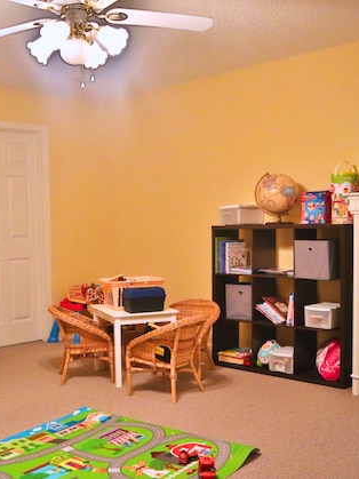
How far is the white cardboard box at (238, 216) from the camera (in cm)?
489.5
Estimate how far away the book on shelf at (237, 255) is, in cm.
487.9
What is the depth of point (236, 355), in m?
4.852
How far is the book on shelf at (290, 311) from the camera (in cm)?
450.6
